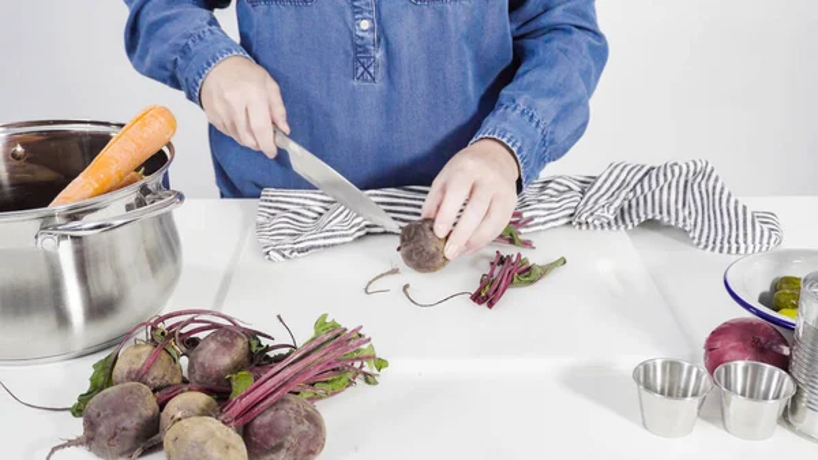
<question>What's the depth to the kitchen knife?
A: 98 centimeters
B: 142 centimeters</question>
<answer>B</answer>
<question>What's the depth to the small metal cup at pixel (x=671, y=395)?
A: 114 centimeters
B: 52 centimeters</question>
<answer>A</answer>
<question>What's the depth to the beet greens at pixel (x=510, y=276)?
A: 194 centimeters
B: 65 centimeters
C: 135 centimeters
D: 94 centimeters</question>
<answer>C</answer>
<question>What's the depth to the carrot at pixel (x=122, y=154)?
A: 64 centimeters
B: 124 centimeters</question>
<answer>B</answer>
